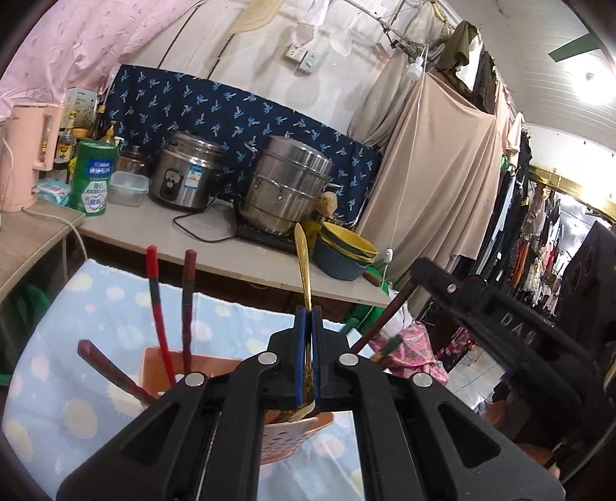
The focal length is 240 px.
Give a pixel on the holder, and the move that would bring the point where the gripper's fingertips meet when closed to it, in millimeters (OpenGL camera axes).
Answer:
[297, 434], offset (-10, -128, -33)

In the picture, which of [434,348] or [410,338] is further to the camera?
[434,348]

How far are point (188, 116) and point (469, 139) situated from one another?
4.840ft

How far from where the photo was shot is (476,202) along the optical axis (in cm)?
111.1

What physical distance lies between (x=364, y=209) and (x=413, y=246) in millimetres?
389

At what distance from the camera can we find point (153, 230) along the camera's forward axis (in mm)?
537

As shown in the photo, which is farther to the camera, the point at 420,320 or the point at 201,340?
the point at 420,320

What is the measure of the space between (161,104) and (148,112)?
7.6 centimetres

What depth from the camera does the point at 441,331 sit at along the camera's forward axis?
1.051m

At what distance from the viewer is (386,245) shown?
125.9cm

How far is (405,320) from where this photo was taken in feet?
3.293

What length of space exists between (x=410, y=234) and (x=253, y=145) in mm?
963

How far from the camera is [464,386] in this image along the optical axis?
178.0cm

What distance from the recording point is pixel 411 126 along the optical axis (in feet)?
3.354

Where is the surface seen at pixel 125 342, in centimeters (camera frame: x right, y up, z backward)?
(-26.2, -13.3, -24.4)

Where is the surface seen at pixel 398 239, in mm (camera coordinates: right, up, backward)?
(508, 57, -1278)

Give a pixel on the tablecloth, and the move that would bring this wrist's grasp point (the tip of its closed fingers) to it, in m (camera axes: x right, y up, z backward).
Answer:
(116, 301), offset (-0.324, -0.051, -0.164)

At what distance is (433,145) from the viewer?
1065 millimetres

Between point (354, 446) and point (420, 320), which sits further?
point (420, 320)

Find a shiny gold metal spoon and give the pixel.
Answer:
(303, 266)
